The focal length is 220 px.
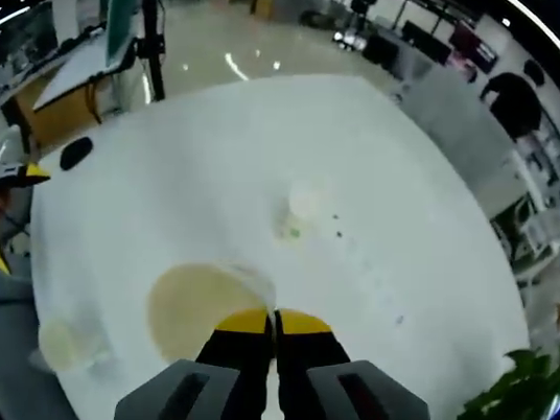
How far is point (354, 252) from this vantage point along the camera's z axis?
0.373 meters

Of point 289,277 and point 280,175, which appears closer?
point 289,277

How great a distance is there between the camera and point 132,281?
0.885 ft

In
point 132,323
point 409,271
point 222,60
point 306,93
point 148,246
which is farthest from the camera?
point 222,60

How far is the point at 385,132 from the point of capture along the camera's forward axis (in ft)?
1.944

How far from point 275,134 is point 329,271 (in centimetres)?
31.3

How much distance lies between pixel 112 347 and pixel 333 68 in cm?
352.6

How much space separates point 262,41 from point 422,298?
3846mm

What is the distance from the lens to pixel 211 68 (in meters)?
2.099

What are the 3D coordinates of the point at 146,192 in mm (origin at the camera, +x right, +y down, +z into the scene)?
(-238, -31, 346)

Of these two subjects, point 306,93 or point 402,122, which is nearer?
point 306,93

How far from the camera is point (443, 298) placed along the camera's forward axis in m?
0.360

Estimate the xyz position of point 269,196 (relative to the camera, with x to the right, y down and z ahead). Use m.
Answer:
(-0.019, -0.023, 0.392)

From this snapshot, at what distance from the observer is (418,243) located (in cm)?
41.3

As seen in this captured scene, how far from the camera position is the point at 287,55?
2628 millimetres

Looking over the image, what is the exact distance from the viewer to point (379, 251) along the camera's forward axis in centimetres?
38.4

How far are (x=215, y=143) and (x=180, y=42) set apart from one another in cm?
349.2
